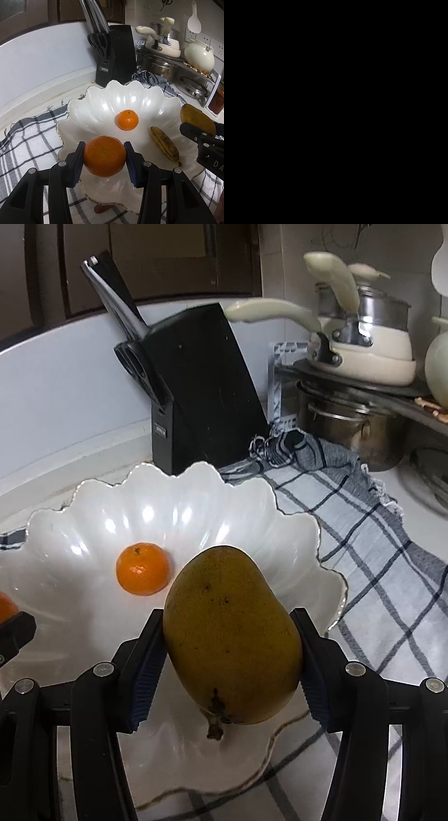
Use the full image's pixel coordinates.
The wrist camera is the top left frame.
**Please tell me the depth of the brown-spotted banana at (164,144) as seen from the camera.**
0.183 meters

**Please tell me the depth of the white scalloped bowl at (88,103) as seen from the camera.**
0.237 meters

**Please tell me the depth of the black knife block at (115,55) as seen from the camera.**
0.295 meters

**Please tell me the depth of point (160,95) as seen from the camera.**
0.264 meters

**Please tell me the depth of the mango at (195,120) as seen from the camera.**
0.118 meters

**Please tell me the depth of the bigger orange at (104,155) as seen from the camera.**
0.089 meters

